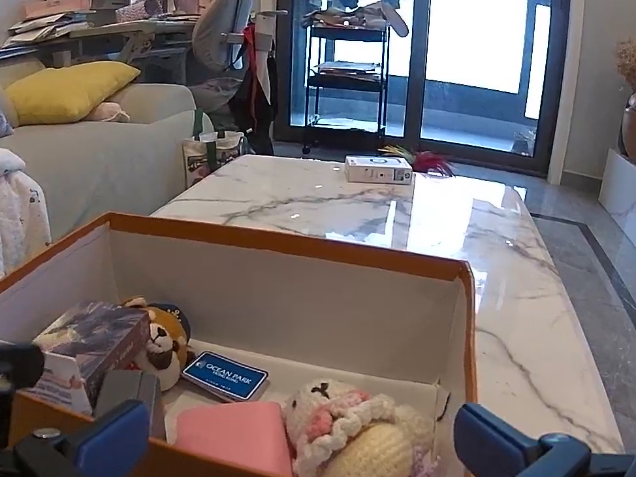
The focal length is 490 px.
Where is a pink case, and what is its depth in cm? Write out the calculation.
Pixel: (247, 435)
Opposite edges: (175, 438), (286, 438)
Size in the image = 286 − 175 = 111 px
Actual size ≈ 7.0 cm
Depth = focal length × actual size / size in the image = 490 × 7.0 / 111 = 30.9 cm
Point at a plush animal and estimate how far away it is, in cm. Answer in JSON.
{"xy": [168, 352], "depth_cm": 34.7}
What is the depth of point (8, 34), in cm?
156.3
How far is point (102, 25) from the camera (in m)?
1.80
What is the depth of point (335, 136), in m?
2.64
